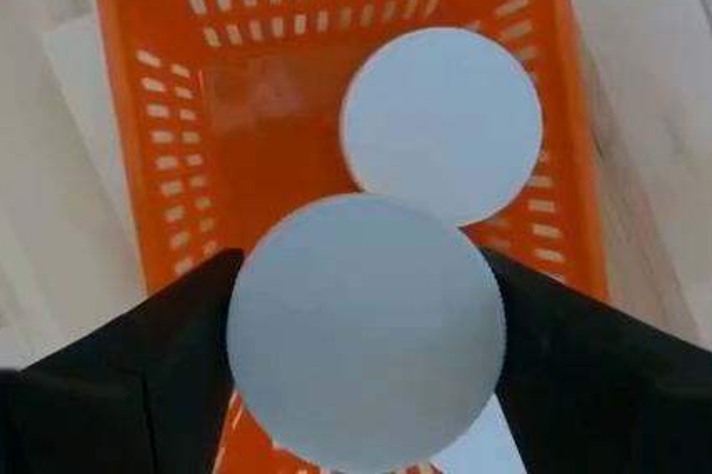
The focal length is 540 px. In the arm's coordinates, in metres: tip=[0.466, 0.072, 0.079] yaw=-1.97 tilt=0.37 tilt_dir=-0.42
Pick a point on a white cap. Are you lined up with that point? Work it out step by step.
White cap: at (369, 332)
Where the gripper would land: (362, 273)
Offset right in the image ≈ -0.001 m
Offset up in the image ≈ -0.006 m
Image right, in the arm's axes = (cos(yaw), sin(yaw)) = (cos(-1.97), sin(-1.97)) = (-0.389, -0.921)
Image up, in the arm's axes = (-sin(yaw), cos(yaw)) = (0.921, -0.389)
Move = offset right × image right + offset up × image up = -0.001 × (-0.389, -0.921) + (-0.006) × (0.921, -0.389) = (-0.005, 0.003) m
New position = tip + move = (0.466, 0.072) + (-0.005, 0.003) = (0.461, 0.075) m
Distance to move = √((-0.005)² + 0.003²) = 0.006 m
Lined up (within 0.02 m)? 0.006 < 0.02, so yes
